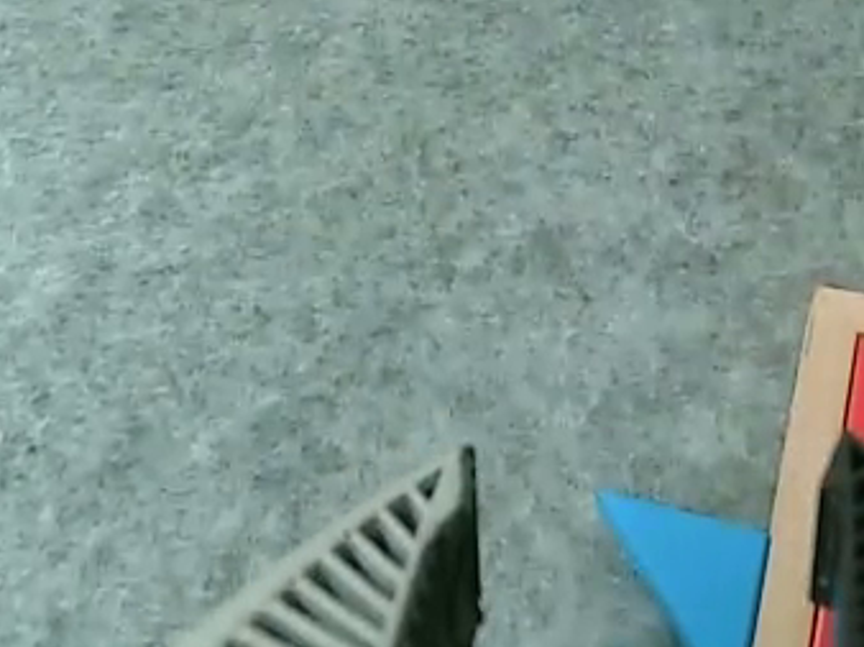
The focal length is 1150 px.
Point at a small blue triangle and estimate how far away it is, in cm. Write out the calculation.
Pixel: (696, 563)
Edges: (663, 606), (766, 544)
Size in the image = sqrt((766 - 663)^2 + (606 - 544)^2) = 120 px
Actual size: about 2.3 cm
Distance from the camera = focal length * actual size / size in the image = 1150 * 2.3 / 120 = 22.0 cm
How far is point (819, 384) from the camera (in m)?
0.24
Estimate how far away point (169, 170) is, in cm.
27.4
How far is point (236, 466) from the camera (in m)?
0.23
